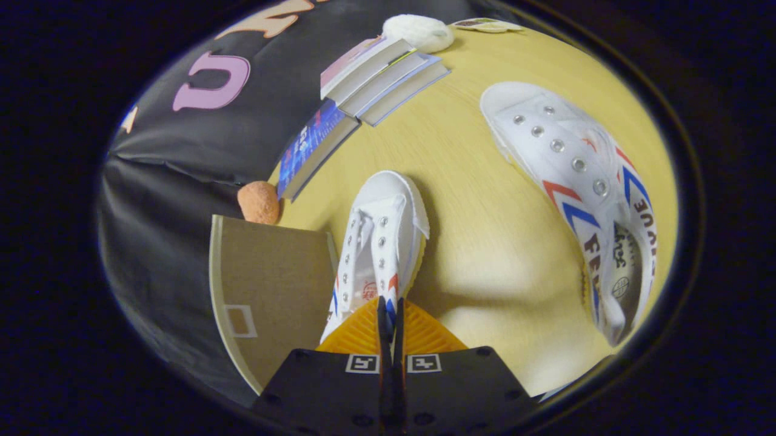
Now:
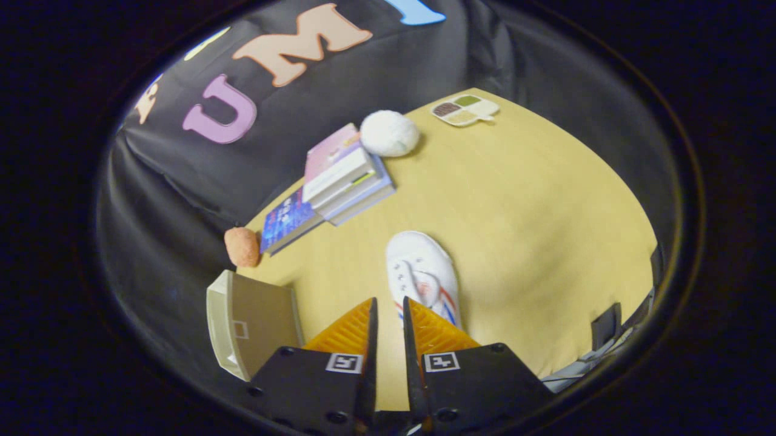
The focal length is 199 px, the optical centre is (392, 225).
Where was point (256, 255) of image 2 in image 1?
[275, 207]
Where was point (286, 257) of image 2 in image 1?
[313, 193]
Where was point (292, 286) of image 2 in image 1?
[328, 228]
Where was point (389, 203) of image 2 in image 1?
[445, 83]
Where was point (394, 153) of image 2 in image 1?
[431, 43]
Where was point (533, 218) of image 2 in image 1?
out of view
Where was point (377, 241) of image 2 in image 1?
[448, 122]
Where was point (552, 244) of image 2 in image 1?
out of view
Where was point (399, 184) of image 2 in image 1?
[449, 67]
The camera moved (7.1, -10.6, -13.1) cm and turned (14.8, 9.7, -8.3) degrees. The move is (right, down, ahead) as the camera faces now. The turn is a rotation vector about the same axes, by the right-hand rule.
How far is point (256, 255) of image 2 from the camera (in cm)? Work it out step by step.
Match in image 1: (275, 207)
Lens distortion: too large to triangulate
Depth by eye: about 53.6 cm
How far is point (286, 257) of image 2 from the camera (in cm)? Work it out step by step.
Match in image 1: (313, 193)
Lens distortion: too large to triangulate
Depth by eye: about 48.1 cm
